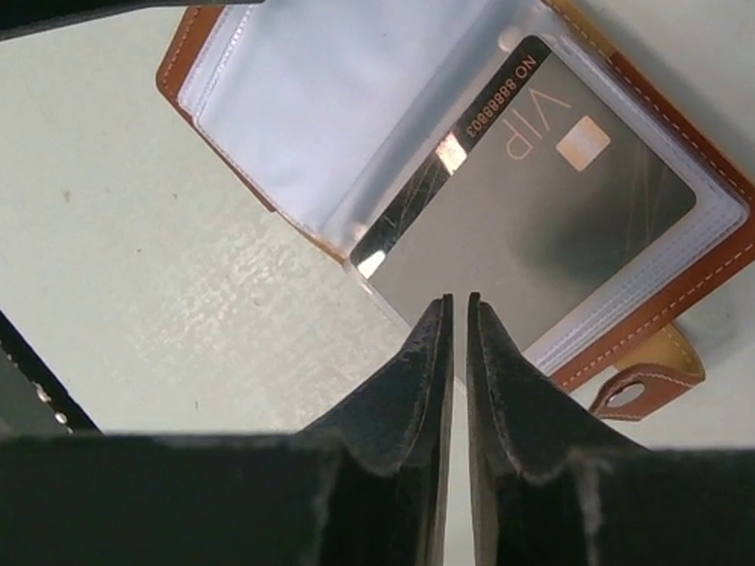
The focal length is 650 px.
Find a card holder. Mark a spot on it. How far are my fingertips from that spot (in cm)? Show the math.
Where the fingertips would meet: pixel (458, 312), depth ≈ 14.9 cm
Card holder: pixel (418, 102), depth ≈ 16.8 cm
Forward = object depth − fingertip depth = 16.8 − 14.9 = 1.9 cm
Right of the fingertips ≈ -1.1 cm
Down from the fingertips ≈ -5.2 cm
Total distance = √(forward² + right² + down²) = √(1.9² + (-1.1)² + (-5.2)²) = 5.6 cm
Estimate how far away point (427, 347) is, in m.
0.11
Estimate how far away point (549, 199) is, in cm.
15.9
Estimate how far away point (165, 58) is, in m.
0.20
